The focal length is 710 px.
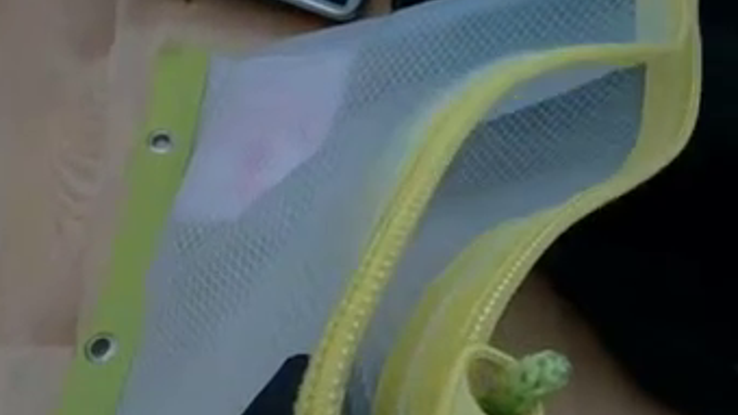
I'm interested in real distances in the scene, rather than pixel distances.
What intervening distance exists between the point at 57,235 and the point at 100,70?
96mm

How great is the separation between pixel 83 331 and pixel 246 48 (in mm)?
172

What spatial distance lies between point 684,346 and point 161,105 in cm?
25.5

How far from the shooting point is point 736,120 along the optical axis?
0.829 ft

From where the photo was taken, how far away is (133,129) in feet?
1.12

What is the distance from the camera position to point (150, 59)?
364 mm

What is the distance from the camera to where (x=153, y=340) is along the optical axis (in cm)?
28.1

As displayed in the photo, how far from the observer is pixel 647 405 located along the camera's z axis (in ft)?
1.05

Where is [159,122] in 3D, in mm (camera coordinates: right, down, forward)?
(-104, -42, 345)

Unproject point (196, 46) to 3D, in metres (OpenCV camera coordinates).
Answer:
(-0.091, -0.085, 0.371)

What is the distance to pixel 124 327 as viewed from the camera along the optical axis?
11.46 inches

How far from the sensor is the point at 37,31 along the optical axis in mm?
361

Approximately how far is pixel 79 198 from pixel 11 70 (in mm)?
87

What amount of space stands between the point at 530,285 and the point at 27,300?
0.748 feet

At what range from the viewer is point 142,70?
1.180 ft

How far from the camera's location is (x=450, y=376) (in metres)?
0.08

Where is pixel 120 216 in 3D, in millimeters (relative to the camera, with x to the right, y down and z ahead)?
(-116, 4, 319)
